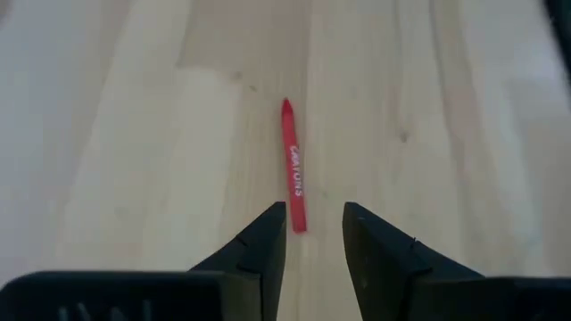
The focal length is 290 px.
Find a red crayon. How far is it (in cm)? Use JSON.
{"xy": [292, 169], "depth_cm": 18.1}
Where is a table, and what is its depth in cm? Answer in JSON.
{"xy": [464, 134], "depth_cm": 19.4}
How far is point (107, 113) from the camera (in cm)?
19.6
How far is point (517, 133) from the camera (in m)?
0.19
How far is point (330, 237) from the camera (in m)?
0.17
